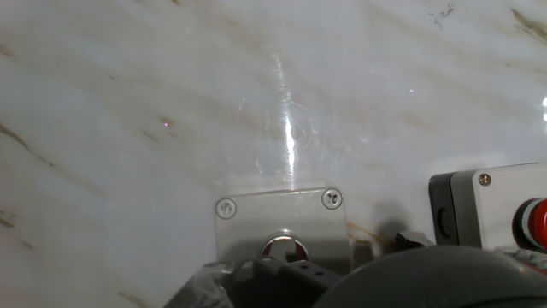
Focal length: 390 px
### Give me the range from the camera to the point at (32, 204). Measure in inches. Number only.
11.5

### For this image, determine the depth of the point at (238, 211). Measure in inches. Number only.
8.4

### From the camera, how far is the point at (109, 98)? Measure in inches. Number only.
11.9

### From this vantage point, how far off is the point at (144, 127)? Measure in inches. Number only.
11.8

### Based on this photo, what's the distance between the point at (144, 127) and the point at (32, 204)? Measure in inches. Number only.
3.9

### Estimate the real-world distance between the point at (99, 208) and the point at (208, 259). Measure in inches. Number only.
3.6

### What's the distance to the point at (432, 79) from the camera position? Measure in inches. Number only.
12.2

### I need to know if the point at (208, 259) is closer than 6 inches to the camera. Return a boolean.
false

